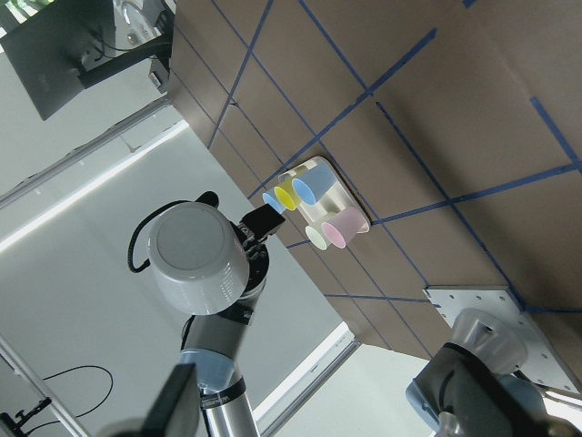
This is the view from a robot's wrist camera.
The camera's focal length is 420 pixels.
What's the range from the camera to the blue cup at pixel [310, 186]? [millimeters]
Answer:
Estimated at 946 mm.
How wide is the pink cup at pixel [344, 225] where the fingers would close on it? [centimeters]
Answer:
6.6 cm
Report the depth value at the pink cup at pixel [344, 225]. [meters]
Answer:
Its depth is about 0.978 m.
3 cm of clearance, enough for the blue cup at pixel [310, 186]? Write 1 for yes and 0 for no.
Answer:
0
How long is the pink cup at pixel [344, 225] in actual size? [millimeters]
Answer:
Estimated 101 mm.
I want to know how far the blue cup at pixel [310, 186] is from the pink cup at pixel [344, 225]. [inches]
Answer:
4.8 in or so.
